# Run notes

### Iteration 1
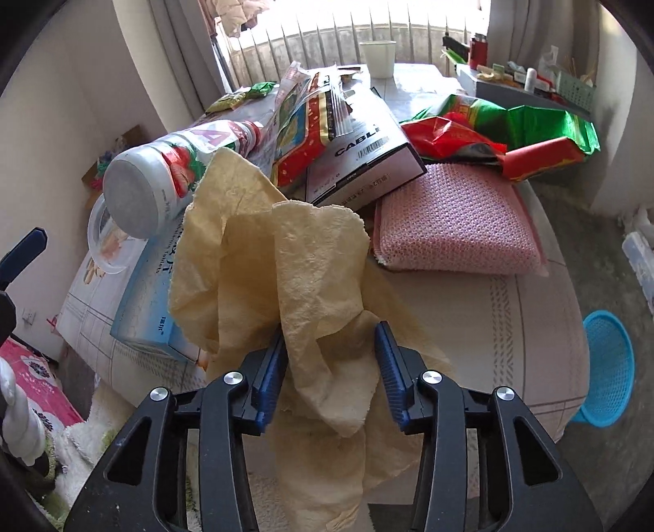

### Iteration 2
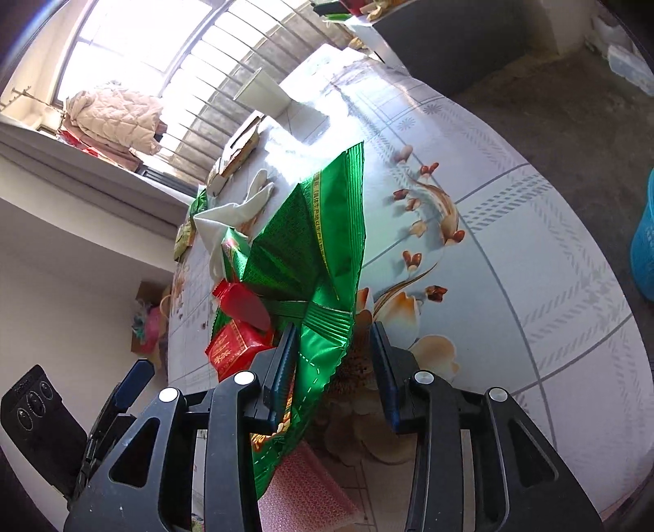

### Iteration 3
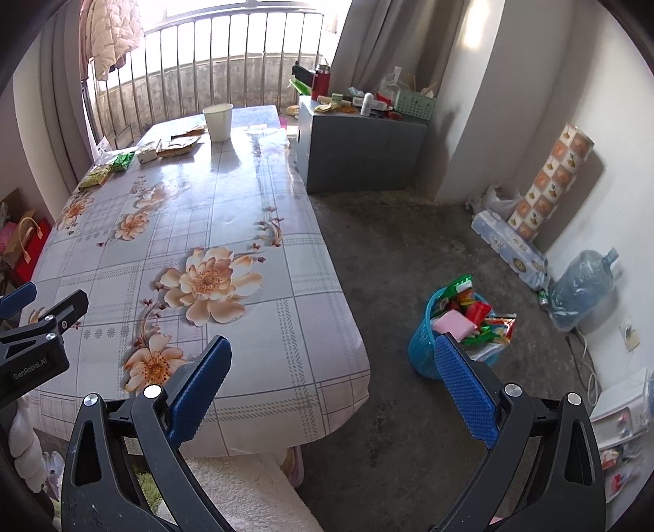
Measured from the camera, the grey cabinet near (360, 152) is 105 cm away.
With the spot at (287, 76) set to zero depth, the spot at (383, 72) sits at -70 cm.
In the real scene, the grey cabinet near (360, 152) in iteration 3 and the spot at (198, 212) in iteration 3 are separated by 89 cm, point to point.
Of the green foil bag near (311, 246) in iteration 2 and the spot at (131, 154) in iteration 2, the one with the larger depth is the spot at (131, 154) in iteration 2.
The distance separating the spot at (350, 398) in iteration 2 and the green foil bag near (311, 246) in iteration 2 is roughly 8 cm.
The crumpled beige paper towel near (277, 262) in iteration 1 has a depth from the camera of 10 cm.
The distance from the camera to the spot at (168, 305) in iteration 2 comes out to 105 cm.
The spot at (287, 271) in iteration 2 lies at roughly 13 cm from the camera.
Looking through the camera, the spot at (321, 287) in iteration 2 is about 12 cm away.
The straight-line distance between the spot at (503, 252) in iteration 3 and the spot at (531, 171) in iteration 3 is 61 cm.
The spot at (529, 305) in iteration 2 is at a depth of 8 cm.
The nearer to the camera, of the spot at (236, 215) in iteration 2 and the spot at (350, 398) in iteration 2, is the spot at (350, 398) in iteration 2.
